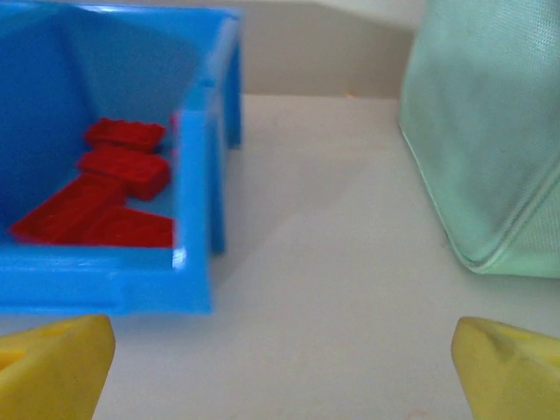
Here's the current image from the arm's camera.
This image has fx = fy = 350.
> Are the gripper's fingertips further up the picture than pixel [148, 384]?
Yes.
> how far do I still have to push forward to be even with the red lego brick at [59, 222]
11.1 cm more.
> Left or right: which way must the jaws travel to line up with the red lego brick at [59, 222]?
My answer: left.
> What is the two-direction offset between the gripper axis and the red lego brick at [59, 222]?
Move the gripper 13.6 cm left and 2.8 cm down.
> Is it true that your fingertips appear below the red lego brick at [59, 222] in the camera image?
Yes.
